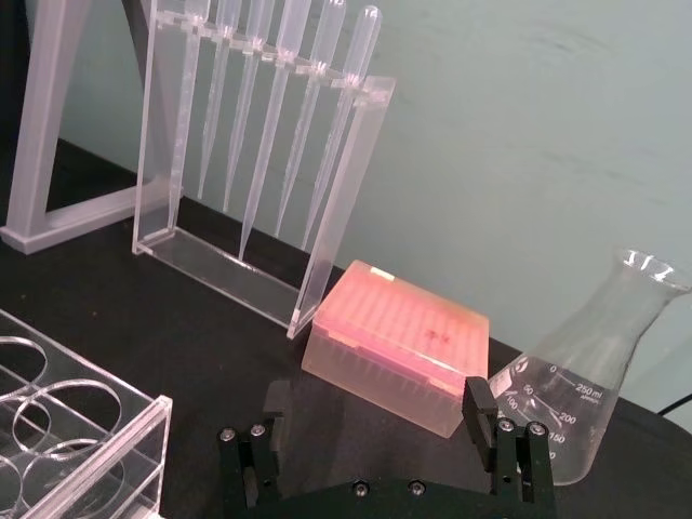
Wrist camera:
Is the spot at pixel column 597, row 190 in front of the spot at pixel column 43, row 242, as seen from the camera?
nope
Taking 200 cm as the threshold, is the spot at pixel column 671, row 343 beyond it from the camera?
nope
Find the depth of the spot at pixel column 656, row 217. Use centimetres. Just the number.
58.1
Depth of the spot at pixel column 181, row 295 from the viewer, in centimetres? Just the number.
32.4
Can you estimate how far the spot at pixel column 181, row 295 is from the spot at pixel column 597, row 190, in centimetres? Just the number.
56.0
